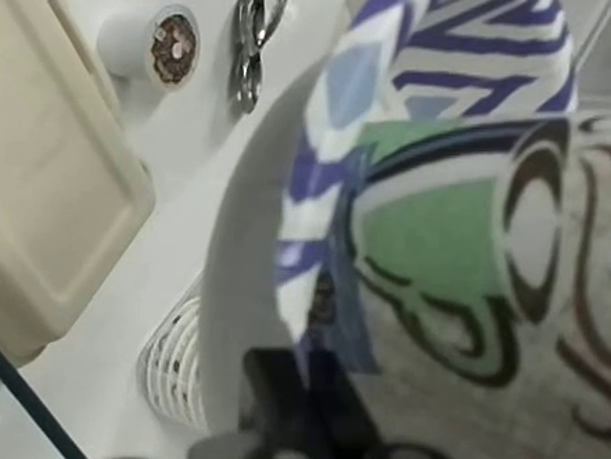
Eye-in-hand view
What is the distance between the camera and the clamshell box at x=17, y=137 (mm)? Close to 474 mm.
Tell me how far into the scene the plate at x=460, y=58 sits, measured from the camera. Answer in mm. It's 213 mm away.
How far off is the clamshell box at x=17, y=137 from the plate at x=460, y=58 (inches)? It comes to 12.2 in.
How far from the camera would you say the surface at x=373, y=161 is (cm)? I'd say 18.7 cm.
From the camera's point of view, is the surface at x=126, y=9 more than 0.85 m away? no
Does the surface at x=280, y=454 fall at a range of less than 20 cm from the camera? yes
